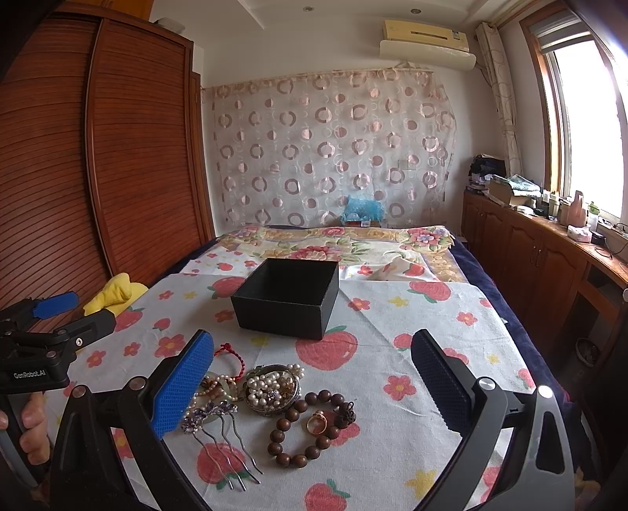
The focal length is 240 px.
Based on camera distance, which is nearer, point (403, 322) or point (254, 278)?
point (403, 322)

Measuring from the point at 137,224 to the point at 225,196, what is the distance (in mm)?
1477

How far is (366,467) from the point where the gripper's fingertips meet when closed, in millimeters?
146

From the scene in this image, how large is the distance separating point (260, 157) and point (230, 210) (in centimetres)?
61.5

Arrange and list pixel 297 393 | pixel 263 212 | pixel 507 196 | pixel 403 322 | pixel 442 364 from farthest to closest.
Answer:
pixel 263 212 > pixel 507 196 > pixel 403 322 > pixel 297 393 > pixel 442 364

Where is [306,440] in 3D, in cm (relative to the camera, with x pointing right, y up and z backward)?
(-0.6, -16.3, -18.1)

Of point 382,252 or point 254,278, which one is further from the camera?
point 382,252

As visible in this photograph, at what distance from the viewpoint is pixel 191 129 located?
3.791ft

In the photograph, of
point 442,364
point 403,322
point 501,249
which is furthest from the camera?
point 501,249

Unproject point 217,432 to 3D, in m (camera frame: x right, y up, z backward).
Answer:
(-0.096, -0.167, -0.185)

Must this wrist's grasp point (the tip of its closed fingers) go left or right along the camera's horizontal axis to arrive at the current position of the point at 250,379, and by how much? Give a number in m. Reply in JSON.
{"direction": "left", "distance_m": 0.068}

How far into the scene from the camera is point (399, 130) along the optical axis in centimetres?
175.9

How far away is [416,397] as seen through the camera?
0.211m

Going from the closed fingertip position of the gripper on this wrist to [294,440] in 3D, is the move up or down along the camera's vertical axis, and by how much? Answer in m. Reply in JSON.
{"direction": "down", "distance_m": 0.127}

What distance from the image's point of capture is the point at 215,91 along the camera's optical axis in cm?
179.2

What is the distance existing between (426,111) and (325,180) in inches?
44.93

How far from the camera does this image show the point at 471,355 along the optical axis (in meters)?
0.245

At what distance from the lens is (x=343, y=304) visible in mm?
380

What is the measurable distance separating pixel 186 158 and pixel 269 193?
1.069 m

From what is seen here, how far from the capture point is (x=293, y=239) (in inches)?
57.84

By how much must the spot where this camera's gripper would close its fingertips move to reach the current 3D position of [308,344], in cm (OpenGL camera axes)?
(-0.7, -6.7, -17.5)

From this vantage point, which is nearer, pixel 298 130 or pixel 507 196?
pixel 507 196

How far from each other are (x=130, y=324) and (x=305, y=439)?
368 millimetres

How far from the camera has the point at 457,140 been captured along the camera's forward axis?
1682 millimetres

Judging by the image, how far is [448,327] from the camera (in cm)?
30.0

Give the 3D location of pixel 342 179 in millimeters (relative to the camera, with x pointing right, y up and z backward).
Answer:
(262, 766, -2057)

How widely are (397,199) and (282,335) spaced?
199.9 cm
